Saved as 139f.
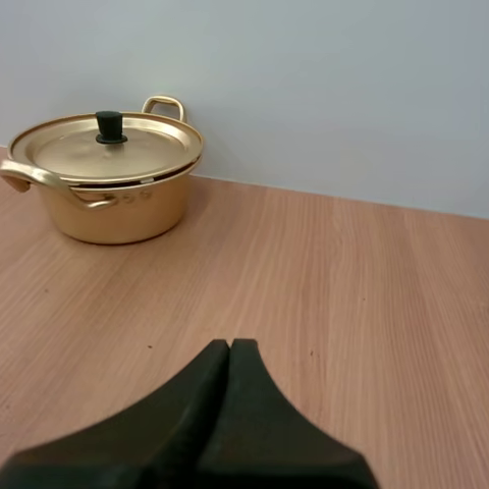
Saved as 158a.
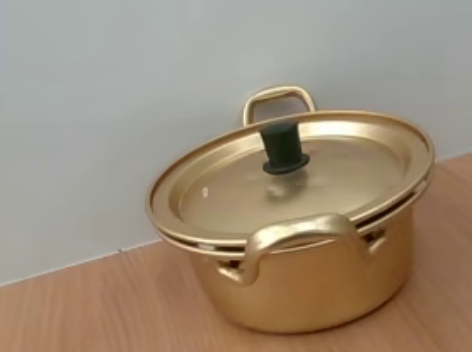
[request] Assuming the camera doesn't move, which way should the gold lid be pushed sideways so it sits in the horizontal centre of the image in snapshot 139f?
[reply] right
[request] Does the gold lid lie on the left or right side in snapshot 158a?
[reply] right
